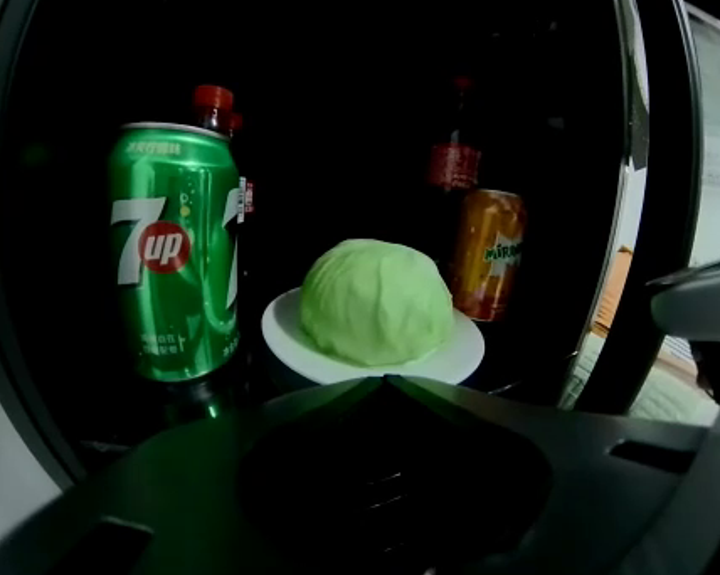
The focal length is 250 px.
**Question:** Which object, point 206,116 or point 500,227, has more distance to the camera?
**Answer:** point 500,227

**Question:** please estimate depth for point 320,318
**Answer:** approximately 14.6 cm

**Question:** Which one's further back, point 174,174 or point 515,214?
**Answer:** point 515,214

